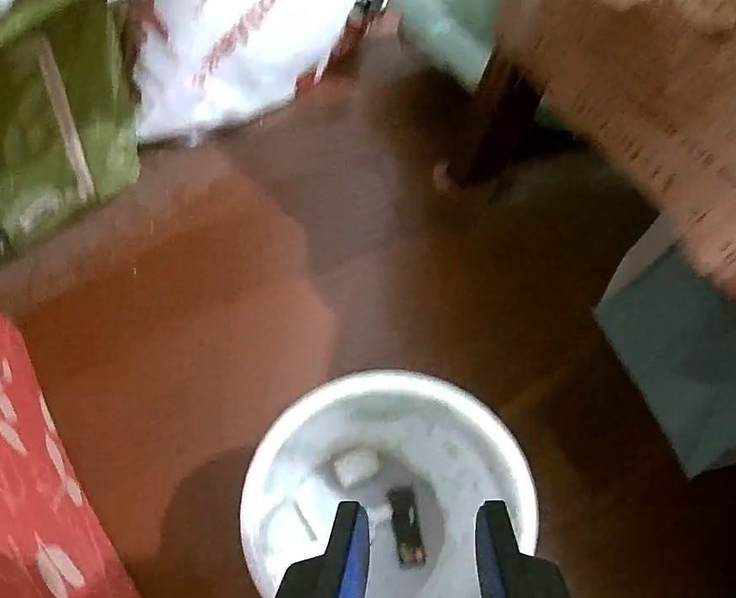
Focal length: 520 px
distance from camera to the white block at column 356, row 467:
44.6 centimetres
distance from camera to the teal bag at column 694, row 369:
45.7 centimetres
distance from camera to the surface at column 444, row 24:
58.5 centimetres
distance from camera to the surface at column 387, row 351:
52.4 centimetres
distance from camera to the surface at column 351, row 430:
40.0 centimetres
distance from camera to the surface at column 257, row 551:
26.8 centimetres
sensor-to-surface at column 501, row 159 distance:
58.5 centimetres
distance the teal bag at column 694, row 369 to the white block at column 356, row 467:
36.3 centimetres
